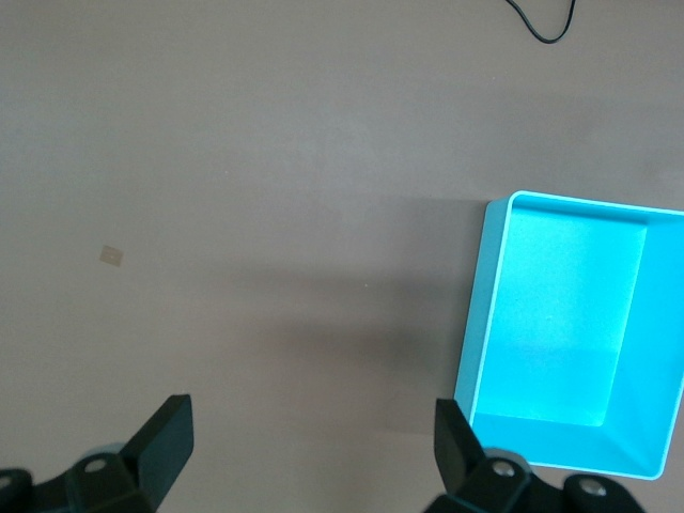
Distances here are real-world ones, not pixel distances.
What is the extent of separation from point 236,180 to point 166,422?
461 millimetres

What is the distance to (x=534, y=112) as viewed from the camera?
54.0 centimetres

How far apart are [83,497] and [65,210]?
57.7cm

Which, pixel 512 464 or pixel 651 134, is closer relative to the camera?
pixel 512 464

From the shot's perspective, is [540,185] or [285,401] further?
[285,401]

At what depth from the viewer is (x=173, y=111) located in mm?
543

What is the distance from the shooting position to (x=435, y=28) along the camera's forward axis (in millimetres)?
528

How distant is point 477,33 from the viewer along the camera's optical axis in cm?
52.8

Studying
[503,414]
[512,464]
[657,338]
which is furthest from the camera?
[503,414]

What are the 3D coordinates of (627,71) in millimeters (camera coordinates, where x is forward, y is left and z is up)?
(533, -368, 244)

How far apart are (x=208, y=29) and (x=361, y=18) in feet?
0.648

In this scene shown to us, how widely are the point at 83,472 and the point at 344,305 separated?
1.560 ft

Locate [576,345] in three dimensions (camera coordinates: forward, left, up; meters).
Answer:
(0.577, -0.326, -0.123)

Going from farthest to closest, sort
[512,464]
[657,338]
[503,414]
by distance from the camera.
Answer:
[503,414] > [657,338] > [512,464]

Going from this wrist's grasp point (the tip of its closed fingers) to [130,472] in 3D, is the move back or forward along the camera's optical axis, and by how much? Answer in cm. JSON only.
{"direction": "back", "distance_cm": 5.2}

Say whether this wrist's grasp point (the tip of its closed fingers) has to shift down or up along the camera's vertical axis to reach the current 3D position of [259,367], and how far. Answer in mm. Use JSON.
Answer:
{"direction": "down", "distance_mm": 94}

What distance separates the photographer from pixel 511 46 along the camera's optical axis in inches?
20.87

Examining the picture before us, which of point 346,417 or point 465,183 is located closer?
point 465,183

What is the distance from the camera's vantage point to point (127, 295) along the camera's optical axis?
1.881 feet

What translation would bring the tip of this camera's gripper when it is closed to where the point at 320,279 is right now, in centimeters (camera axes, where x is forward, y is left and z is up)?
(40.5, 2.3, 3.1)

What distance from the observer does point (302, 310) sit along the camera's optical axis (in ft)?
1.885

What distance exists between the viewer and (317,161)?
550 mm

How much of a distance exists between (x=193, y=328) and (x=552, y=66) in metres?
0.595

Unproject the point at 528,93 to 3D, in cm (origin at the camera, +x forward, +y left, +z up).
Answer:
(53.7, -24.0, 21.6)

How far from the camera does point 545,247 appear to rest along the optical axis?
1.837 feet

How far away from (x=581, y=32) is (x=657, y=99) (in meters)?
0.134

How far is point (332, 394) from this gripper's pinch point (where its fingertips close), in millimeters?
447
